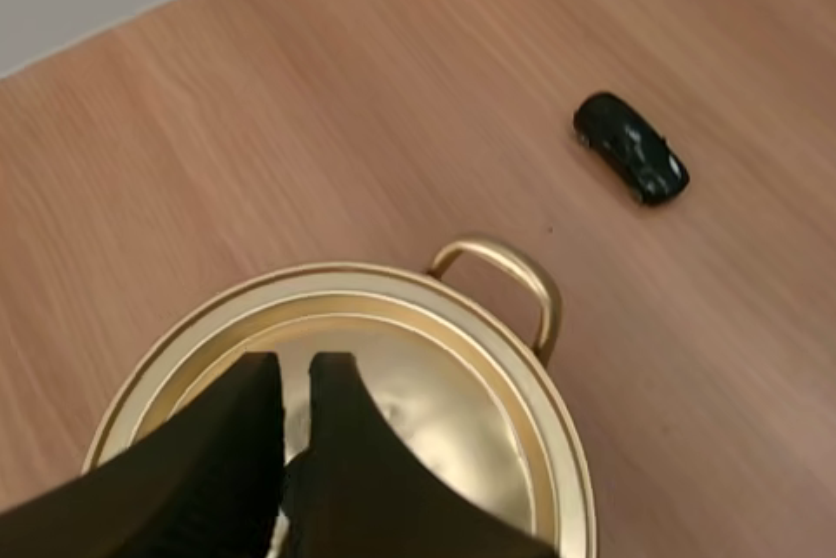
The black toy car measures 2.7 cm across.
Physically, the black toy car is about 6.6 cm in length.
